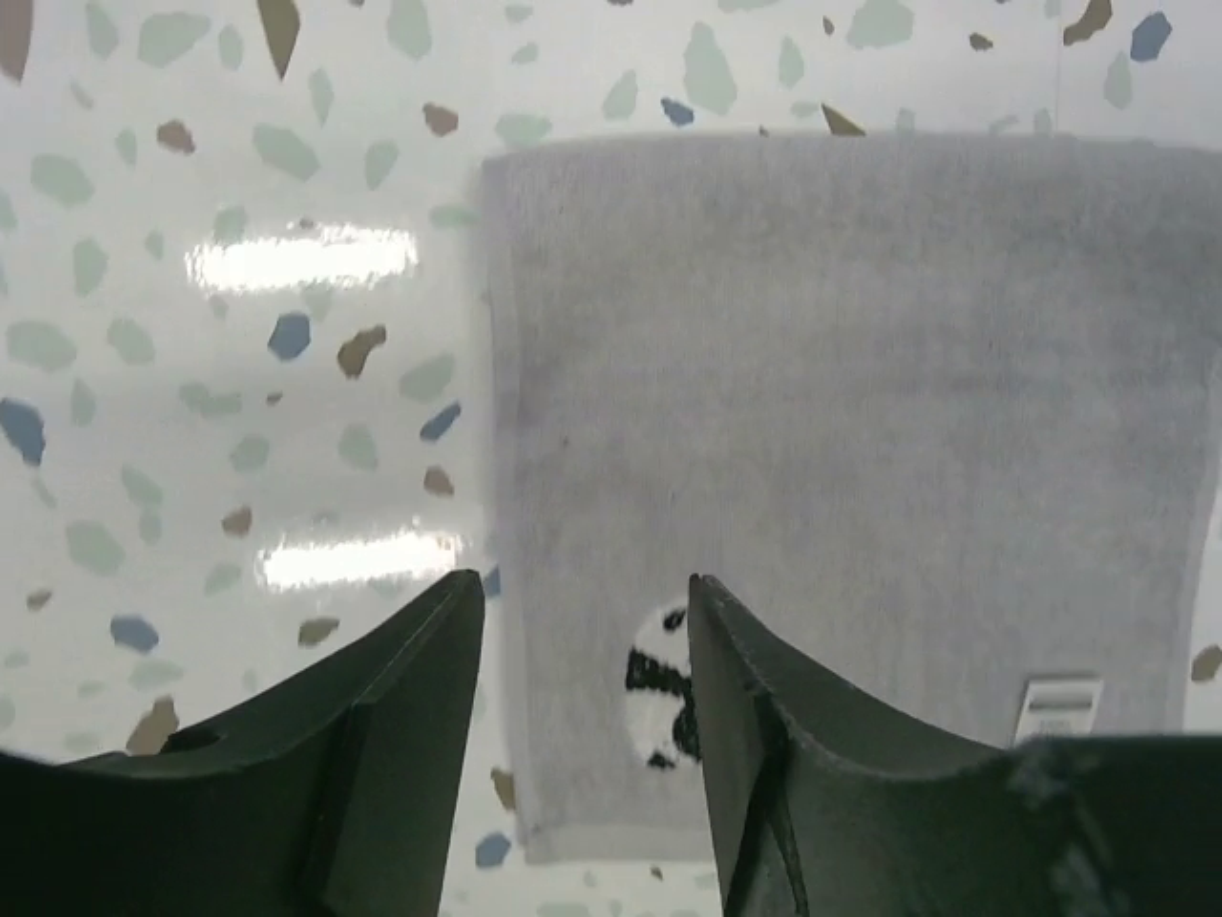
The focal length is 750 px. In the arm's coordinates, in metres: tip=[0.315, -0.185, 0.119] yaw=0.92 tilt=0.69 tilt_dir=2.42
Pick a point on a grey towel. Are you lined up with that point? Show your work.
Grey towel: pixel (888, 383)
Where the gripper would land if it went straight down: (575, 488)
Error right in the image ≈ 0.107 m
Error up in the image ≈ 0.036 m
Image right, in the arm's axes = (cos(yaw), sin(yaw)) = (cos(0.92), sin(0.92)) = (0.606, 0.796)
Image up, in the arm's axes = (-sin(yaw), cos(yaw)) = (-0.796, 0.606)
Move = error right × image right + error up × image up = 0.107 × (0.606, 0.796) + 0.036 × (-0.796, 0.606) = (0.036, 0.107) m
Goal = tip + move = (0.315, -0.185) + (0.036, 0.107) = (0.351, -0.078) m
Distance to move = √(0.036² + 0.107²) = 0.113 m
Lined up (within 0.02 m)? 0.113 ≥ 0.02, so no
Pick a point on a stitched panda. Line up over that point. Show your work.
Stitched panda: pixel (659, 705)
Where the gripper would land if it went straight down: (575, 488)
Error right in the image ≈ 0.031 m
Error up in the image ≈ -0.081 m
Image right, in the arm's axes = (cos(yaw), sin(yaw)) = (cos(0.92), sin(0.92)) = (0.606, 0.796)
Image up, in the arm's axes = (-sin(yaw), cos(yaw)) = (-0.796, 0.606)
Move = error right × image right + error up × image up = 0.031 × (0.606, 0.796) + (-0.081) × (-0.796, 0.606) = (0.083, -0.024) m
Goal = tip + move = (0.315, -0.185) + (0.083, -0.024) = (0.398, -0.209) m
Distance to move = √(0.083² + (-0.024)²) = 0.086 m
Already lined up (within 0.02 m)? 0.086 ≥ 0.02, so no
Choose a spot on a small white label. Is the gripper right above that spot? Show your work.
Small white label: pixel (1058, 705)
Where the gripper would land if it went straight down: (575, 488)
Error right in the image ≈ 0.186 m
Error up in the image ≈ -0.087 m
Image right, in the arm's axes = (cos(yaw), sin(yaw)) = (cos(0.92), sin(0.92)) = (0.606, 0.796)
Image up, in the arm's axes = (-sin(yaw), cos(yaw)) = (-0.796, 0.606)
Move = error right × image right + error up × image up = 0.186 × (0.606, 0.796) + (-0.087) × (-0.796, 0.606) = (0.182, 0.095) m
Goal = tip + move = (0.315, -0.185) + (0.182, 0.095) = (0.497, -0.090) m
Distance to move = √(0.182² + 0.095²) = 0.205 m
Lined up (within 0.02 m)? 0.205 ≥ 0.02, so no
